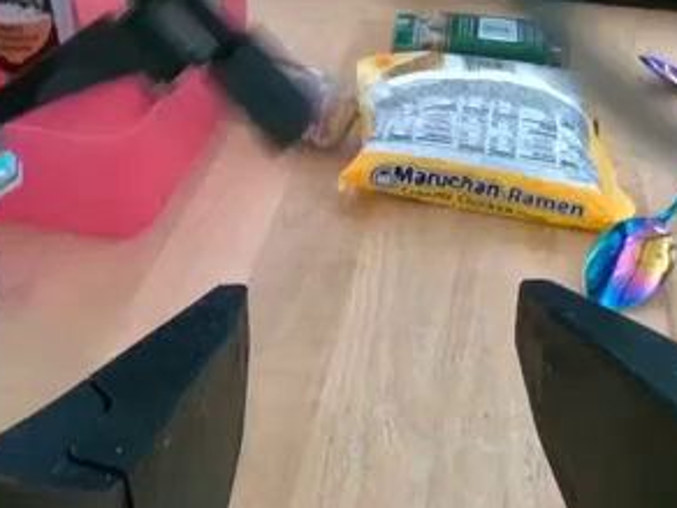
Query: Suppose a half-photo thumbnail must exclude the noodle packet located at (483,142). Which half, right or left, should it show?
Result: left
Query: After a vertical flip of this frame, where would the spoon located at (634,251) appear: right or left?
Result: right
Query: If a printed copy of the photo were rotated by 180 degrees once, where would the noodle packet located at (483,142) be, left or right?
Result: left
